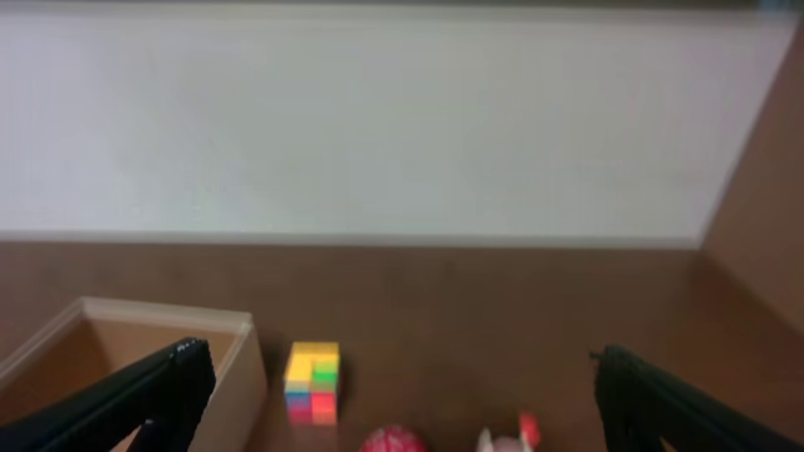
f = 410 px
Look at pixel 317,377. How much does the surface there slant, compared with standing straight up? Around 84°.
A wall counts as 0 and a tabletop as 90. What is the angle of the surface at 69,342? Around 1°.
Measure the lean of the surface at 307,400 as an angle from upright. Around 1°.
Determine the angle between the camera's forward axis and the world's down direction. Around 60°.
